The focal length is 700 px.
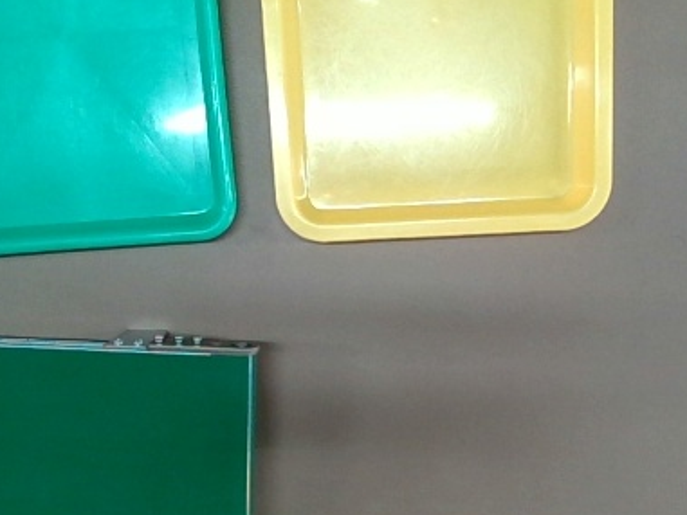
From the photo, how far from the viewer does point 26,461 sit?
0.533m

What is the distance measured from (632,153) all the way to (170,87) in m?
0.377

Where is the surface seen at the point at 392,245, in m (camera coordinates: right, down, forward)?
(0.041, -0.009, 0.581)

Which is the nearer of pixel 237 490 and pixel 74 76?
pixel 237 490

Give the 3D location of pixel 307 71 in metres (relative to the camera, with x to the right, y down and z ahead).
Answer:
(-0.028, -0.147, 0.569)

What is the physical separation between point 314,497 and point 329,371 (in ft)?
0.380

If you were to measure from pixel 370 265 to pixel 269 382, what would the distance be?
13.2 cm

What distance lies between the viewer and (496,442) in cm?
59.4

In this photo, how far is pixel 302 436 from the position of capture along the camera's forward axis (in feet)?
1.961

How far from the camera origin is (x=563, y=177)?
57.2cm

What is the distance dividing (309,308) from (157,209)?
148 mm

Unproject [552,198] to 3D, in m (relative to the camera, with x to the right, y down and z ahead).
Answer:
(0.172, -0.047, 0.572)

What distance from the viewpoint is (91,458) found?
532mm

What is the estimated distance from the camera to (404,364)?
59.0 cm

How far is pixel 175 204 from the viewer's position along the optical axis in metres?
0.581

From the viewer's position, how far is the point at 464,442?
23.43 inches

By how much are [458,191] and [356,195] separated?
0.084m

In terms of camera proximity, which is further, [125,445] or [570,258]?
[570,258]

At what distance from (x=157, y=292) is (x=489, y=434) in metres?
0.309

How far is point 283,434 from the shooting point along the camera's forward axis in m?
0.598
